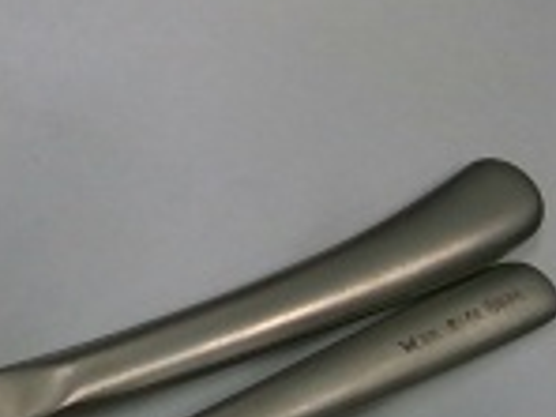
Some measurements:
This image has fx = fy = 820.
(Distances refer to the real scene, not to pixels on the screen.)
Prompt: Give an estimate of the distance between point [400, 9] and point [415, 197].
Response: approx. 6.0cm

Prompt: Give an estimate of the distance between point [95, 279] and point [13, 227].
Response: approx. 1.8cm

Prompt: Give an estimate of the distance between point [50, 80] and point [54, 43].
Response: approx. 1.1cm

Prompt: Which sits further from the lens, point [50, 54] or point [400, 9]?
Response: point [400, 9]

Prompt: Guess how far point [415, 197] is from the lens.
Response: approx. 17.6cm

Prompt: Compute the depth of point [13, 227] in camera coordinates.
Response: approx. 14.2cm

Prompt: What's the z-distance of point [95, 279] from the camera?
Response: approx. 14.2cm

